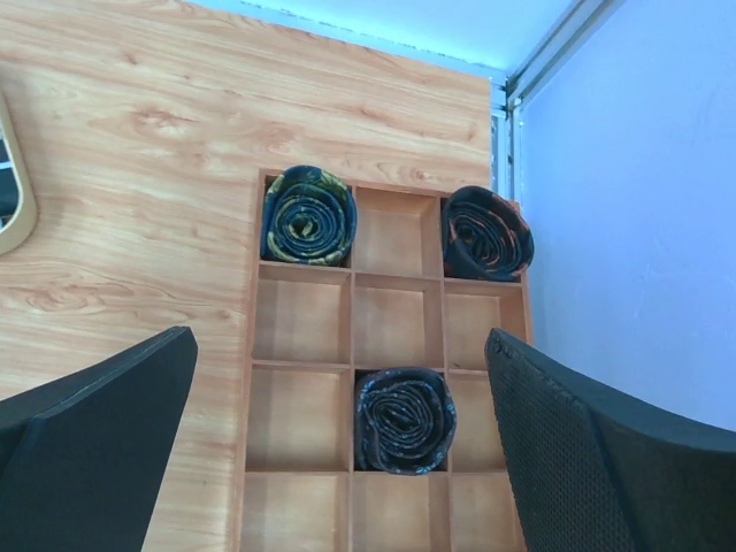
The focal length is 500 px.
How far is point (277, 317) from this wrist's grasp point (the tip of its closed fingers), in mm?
303

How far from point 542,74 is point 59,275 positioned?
556mm

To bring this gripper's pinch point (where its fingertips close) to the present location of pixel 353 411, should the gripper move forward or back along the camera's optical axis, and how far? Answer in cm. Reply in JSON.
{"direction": "forward", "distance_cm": 24.7}

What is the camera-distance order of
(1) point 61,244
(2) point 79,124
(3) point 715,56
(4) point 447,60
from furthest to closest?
(4) point 447,60 → (2) point 79,124 → (1) point 61,244 → (3) point 715,56

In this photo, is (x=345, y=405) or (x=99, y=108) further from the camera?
(x=99, y=108)

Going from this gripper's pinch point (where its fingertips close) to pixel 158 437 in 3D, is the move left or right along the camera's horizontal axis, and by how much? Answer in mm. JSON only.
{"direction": "left", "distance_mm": 42}

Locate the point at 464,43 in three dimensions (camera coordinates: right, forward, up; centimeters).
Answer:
(11.4, 58.5, 27.6)

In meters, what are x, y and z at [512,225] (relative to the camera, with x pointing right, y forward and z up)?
(0.135, 0.466, 0.047)

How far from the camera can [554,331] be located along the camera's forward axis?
499mm

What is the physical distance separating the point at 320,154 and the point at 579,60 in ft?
0.961

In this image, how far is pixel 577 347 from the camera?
464mm

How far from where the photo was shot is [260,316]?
0.439 meters

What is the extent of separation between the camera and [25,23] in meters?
0.467

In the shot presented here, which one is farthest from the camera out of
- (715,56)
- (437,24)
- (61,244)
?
(437,24)

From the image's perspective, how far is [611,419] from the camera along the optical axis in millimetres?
80

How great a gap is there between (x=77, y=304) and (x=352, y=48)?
395mm

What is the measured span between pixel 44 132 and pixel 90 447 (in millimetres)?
460

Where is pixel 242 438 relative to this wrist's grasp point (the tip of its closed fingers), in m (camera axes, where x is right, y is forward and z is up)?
(-0.092, 0.248, -0.113)

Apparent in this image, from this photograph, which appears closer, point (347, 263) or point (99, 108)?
point (347, 263)

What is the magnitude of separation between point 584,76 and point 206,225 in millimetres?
412

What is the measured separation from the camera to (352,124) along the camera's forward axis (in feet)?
1.753

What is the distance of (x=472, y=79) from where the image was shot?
0.598 m

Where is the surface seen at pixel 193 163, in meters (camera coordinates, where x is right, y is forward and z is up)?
(-0.169, 0.474, 0.109)

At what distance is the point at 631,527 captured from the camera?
70 mm

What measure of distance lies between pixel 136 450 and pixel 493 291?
16.28 inches

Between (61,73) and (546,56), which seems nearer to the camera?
(61,73)

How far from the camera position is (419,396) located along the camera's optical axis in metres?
0.397
